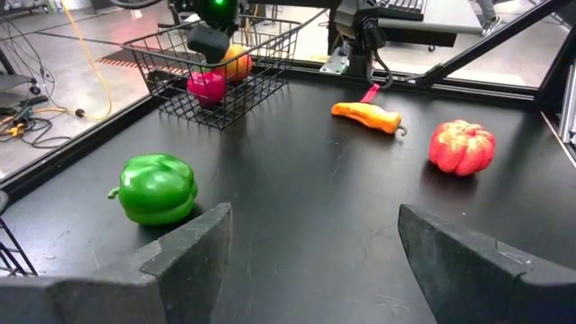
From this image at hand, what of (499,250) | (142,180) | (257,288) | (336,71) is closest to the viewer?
(499,250)

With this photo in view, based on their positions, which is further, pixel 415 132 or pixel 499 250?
pixel 415 132

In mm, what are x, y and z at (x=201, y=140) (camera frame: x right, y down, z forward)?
(-145, -39, 473)

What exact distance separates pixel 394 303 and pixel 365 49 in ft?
1.65

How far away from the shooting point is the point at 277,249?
12.16 inches

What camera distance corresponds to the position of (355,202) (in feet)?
1.19

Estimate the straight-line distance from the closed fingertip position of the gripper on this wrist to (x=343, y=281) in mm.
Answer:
199

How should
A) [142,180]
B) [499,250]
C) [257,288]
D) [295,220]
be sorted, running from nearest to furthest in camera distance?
[499,250] < [257,288] < [142,180] < [295,220]

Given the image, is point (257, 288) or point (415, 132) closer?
point (257, 288)

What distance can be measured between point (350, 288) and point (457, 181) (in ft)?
0.74

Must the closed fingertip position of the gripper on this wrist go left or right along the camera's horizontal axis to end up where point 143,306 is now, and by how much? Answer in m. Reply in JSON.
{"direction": "left", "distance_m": 0.037}

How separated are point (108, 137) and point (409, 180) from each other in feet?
1.58

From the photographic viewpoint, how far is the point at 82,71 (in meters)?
2.94

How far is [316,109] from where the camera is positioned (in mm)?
549

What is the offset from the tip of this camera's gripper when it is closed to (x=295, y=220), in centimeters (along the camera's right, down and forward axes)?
(-0.4, 4.6, 23.2)

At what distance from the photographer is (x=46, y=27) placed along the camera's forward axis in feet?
12.95

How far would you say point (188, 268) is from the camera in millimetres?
70

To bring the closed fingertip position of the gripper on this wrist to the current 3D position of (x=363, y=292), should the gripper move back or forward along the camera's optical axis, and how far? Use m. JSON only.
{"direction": "forward", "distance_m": 0.162}

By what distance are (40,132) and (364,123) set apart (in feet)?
8.08

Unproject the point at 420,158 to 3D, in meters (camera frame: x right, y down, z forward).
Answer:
(0.192, -0.009, 0.428)

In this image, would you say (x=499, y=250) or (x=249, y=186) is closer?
(x=499, y=250)

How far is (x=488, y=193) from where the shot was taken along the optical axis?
14.56 inches

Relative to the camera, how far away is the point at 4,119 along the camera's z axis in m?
2.14

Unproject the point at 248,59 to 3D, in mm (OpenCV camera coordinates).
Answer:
(-89, -222, 617)

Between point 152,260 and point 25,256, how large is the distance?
27.4 cm

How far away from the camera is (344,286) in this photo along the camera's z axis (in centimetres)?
27.6

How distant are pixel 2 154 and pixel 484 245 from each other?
8.564 feet
